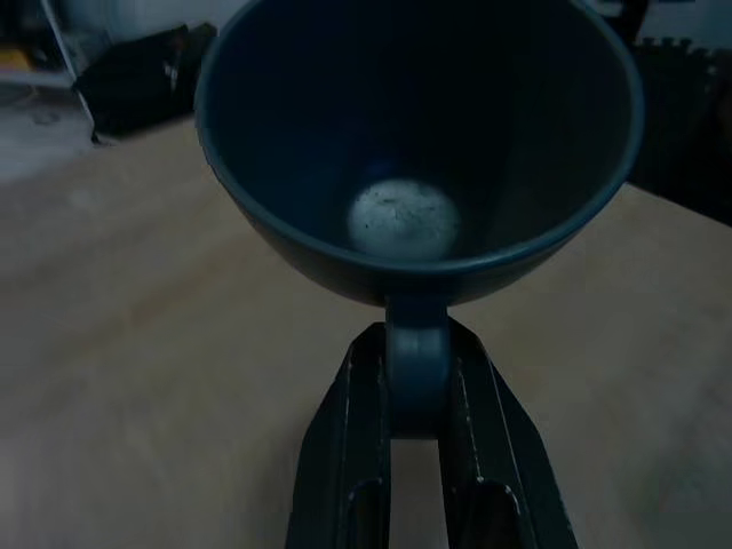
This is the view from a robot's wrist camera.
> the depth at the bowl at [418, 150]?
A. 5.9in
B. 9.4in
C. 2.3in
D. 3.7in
A
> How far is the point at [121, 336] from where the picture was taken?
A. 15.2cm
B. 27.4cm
B
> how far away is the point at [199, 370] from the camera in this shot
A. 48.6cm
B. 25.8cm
B
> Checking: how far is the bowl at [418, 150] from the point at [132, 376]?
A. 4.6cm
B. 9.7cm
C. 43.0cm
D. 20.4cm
D
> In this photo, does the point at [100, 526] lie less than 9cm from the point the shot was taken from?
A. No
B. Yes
A
